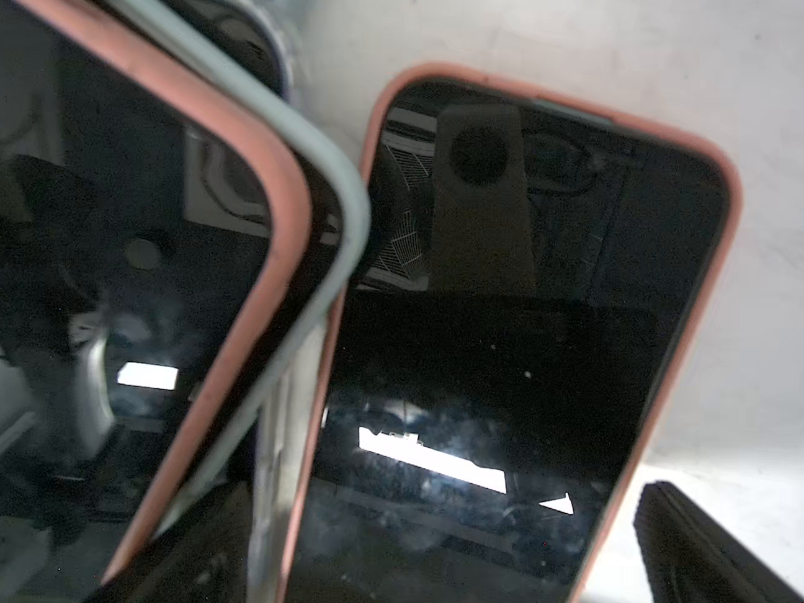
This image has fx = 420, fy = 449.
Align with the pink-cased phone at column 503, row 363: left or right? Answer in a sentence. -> For alignment with the pink-cased phone at column 503, row 363, the direction of travel is right.
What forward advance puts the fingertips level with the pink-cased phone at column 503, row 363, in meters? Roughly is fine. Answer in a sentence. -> The fingertips would draw even with the pink-cased phone at column 503, row 363 after a forward move of 0.02 meters.
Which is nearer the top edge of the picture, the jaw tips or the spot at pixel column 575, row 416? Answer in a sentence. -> The spot at pixel column 575, row 416 is nearer the top of the picture than the jaw tips.
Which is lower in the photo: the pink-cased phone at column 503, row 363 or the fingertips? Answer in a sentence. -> In the photo, the fingertips appear lower than the pink-cased phone at column 503, row 363.
